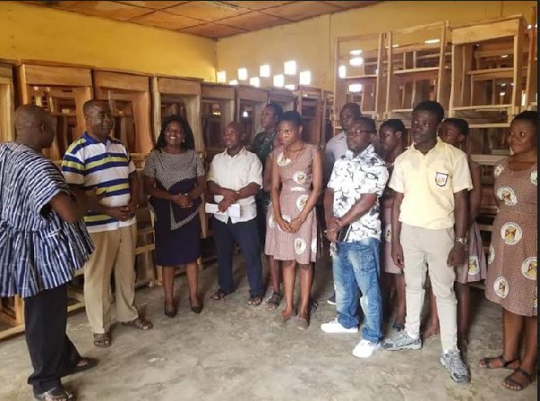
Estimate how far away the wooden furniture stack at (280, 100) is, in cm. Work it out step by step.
Edges: (268, 99), (295, 99)
Real size ≈ 32.4 cm
Size in pixels = 295 - 268 = 27 px
Focal length ≈ 430 px
Depth = focal length · real size / size in pixels = 430 · 32.4 / 27 = 516.0 cm
